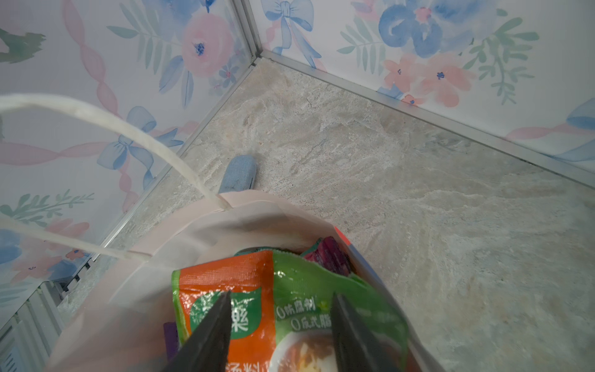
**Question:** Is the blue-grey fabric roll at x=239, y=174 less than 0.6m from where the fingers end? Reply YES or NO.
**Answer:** YES

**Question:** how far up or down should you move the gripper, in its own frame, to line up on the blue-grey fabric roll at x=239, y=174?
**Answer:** down by 0.073m

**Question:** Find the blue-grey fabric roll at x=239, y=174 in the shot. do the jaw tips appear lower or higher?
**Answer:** lower

